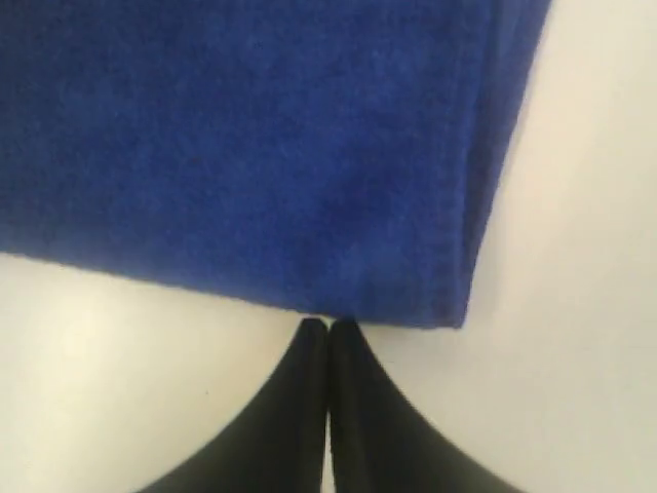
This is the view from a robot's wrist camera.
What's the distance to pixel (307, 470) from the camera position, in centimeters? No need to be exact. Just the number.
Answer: 6
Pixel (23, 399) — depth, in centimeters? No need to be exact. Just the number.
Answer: 15
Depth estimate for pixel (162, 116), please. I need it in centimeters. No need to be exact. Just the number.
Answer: 12
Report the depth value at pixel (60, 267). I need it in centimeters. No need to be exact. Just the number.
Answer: 14
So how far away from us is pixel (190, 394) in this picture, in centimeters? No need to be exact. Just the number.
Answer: 14
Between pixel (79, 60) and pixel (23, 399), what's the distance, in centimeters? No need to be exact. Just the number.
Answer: 10
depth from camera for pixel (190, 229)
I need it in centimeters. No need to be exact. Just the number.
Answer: 13
